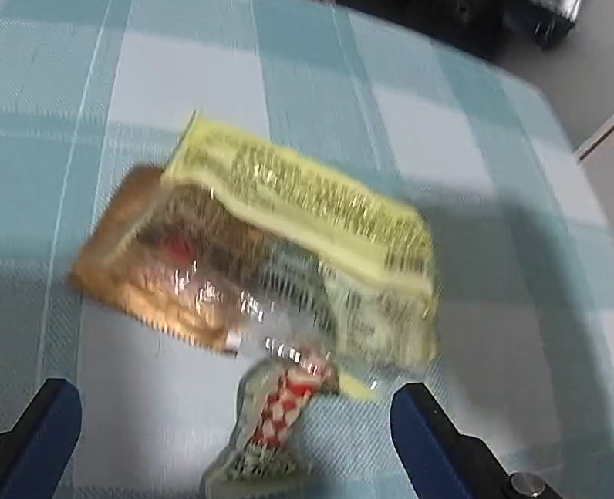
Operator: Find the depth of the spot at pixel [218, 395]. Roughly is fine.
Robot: 15 cm
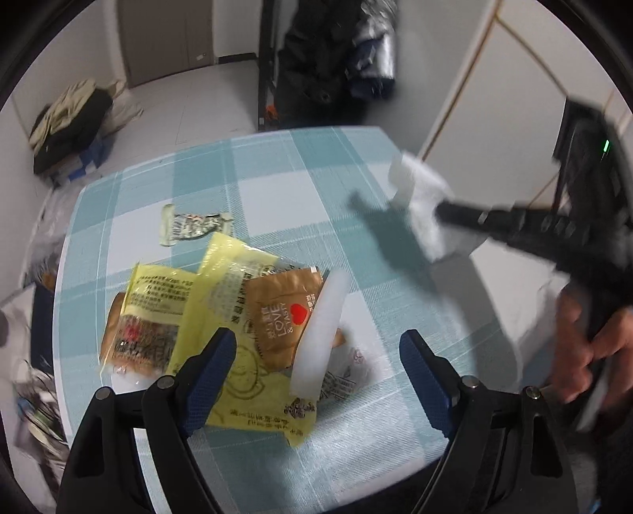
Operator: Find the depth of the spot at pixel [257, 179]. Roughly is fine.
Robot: 23 cm
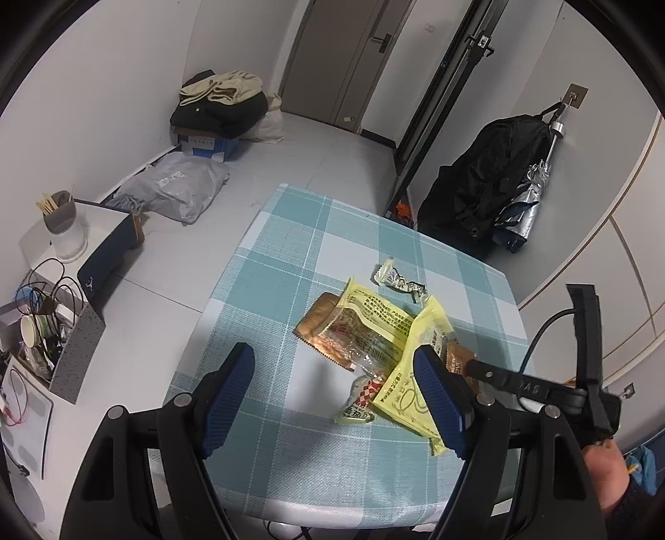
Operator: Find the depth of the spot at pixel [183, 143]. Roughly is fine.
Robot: 98 cm
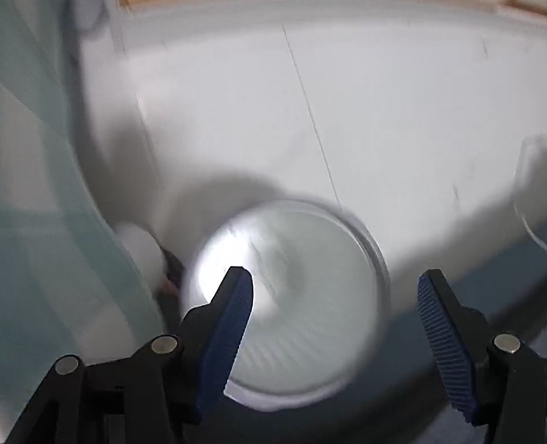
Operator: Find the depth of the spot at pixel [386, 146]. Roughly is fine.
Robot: 61 cm
